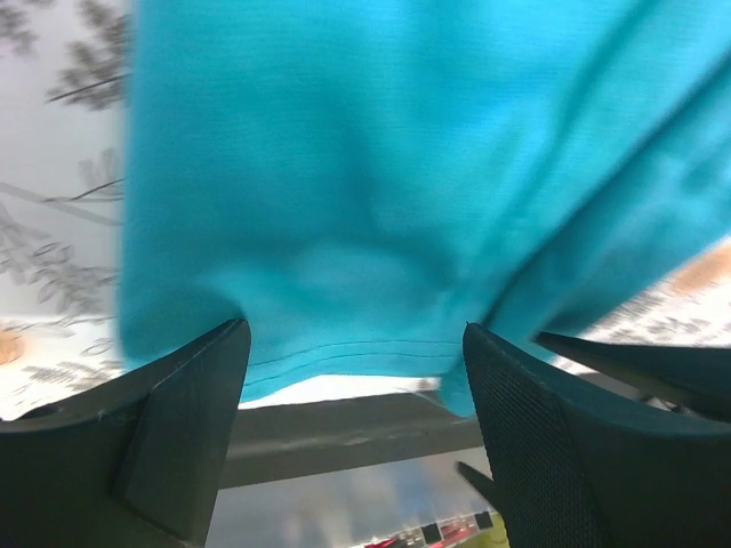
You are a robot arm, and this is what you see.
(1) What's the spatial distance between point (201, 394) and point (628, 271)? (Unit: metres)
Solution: 0.172 m.
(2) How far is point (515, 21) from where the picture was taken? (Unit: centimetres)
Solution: 9.4 cm.
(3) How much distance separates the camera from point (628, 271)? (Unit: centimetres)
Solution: 18.5 cm.
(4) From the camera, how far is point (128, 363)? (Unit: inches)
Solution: 6.3 in.
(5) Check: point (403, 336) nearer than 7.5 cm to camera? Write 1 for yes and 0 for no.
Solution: 0
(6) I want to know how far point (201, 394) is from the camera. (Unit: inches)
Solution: 4.2 in.
